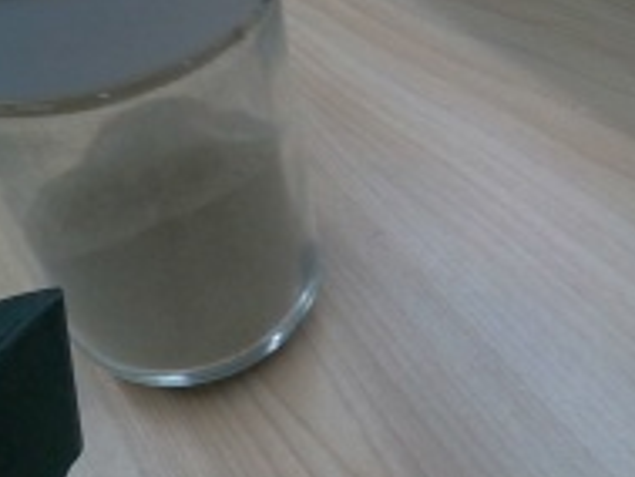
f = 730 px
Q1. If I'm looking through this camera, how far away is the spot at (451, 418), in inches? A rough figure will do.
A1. 5 in

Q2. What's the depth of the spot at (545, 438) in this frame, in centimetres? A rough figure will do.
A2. 12 cm

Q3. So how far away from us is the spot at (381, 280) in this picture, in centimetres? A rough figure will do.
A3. 15 cm

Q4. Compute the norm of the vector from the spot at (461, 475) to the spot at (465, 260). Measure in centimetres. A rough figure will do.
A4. 5 cm

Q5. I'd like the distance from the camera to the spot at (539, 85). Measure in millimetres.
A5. 186 mm

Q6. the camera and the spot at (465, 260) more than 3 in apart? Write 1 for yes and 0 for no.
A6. 1

